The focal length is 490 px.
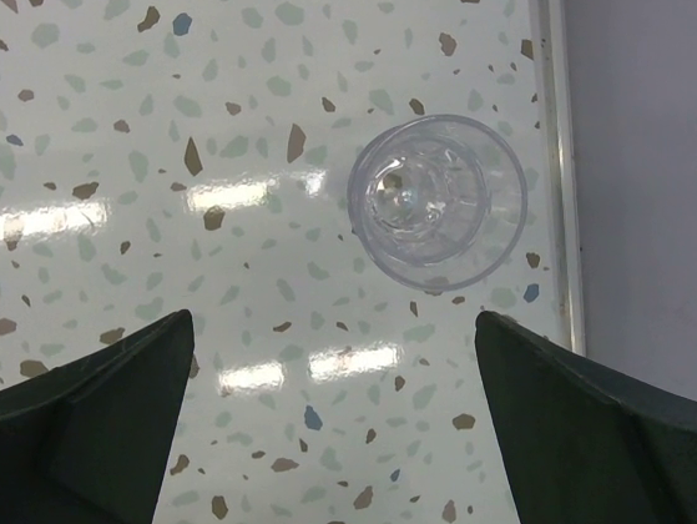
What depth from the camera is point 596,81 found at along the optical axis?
0.386 meters

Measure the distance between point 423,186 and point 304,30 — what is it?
141 mm

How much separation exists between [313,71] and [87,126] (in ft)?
0.537

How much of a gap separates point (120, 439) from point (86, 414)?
0.053ft

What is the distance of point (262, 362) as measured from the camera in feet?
1.230

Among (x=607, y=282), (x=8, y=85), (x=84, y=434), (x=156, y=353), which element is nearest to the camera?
(x=84, y=434)

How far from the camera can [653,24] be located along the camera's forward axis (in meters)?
0.326

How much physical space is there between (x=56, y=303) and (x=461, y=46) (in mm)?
352

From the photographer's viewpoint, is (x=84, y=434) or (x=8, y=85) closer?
(x=84, y=434)

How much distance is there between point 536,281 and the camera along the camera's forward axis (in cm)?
39.4

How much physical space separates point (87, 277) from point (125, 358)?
0.286 m

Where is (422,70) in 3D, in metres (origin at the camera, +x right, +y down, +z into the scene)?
(0.054, -0.141, 0.361)

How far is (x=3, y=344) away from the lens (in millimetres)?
349

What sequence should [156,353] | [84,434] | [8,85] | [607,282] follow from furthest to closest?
1. [607,282]
2. [8,85]
3. [156,353]
4. [84,434]

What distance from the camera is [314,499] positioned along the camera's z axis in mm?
395

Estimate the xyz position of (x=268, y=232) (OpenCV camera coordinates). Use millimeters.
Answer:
(-59, -22, 363)

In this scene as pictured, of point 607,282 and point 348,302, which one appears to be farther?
point 607,282

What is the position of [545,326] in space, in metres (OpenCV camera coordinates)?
(0.160, 0.052, 0.400)

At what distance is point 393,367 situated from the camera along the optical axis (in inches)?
15.29

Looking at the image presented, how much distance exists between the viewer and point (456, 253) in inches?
15.07

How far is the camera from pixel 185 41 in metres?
0.338

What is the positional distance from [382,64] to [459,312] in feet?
0.646
